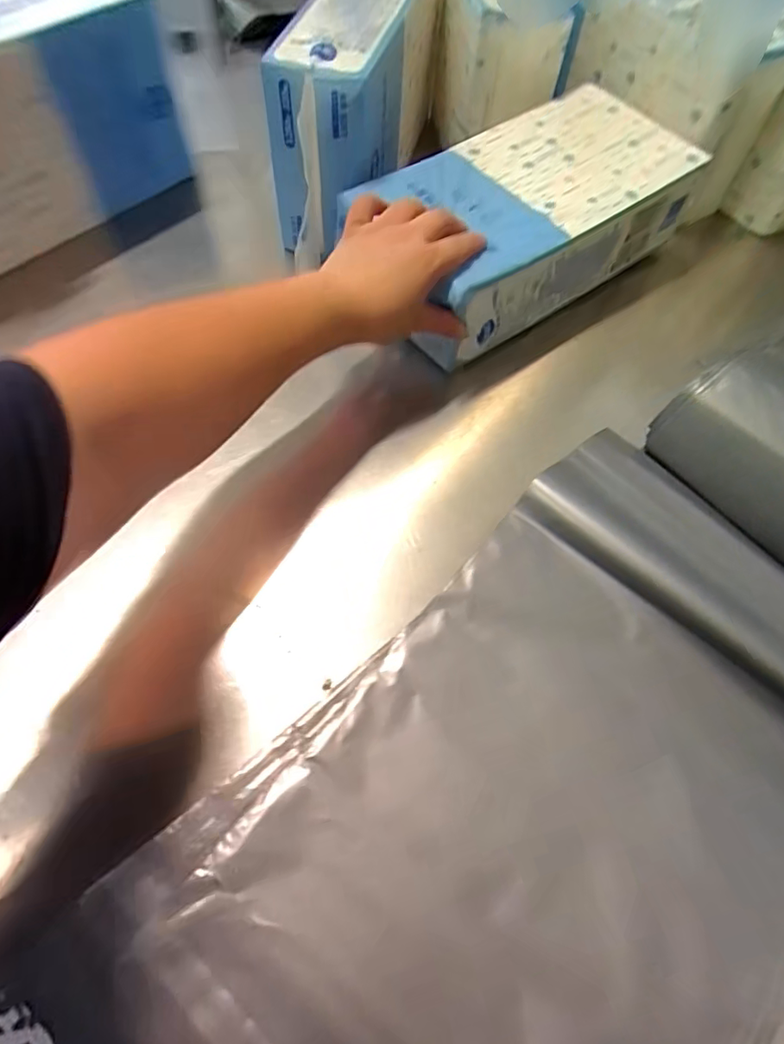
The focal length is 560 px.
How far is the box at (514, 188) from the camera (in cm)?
53.3
